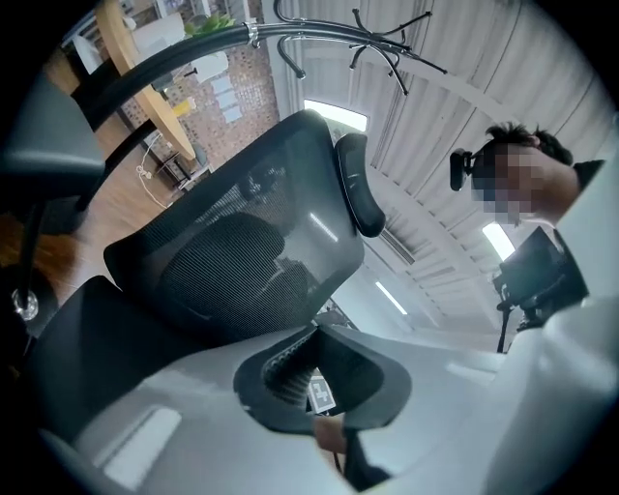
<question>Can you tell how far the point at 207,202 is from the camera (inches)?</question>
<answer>Roughly 6.9 in.</answer>
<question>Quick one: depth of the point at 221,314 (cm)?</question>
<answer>Roughly 23.2 cm.</answer>
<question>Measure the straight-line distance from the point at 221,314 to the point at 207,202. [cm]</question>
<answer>Roughly 19.7 cm.</answer>
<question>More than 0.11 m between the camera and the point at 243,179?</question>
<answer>Yes.</answer>
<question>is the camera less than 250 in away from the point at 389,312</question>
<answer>Yes.</answer>
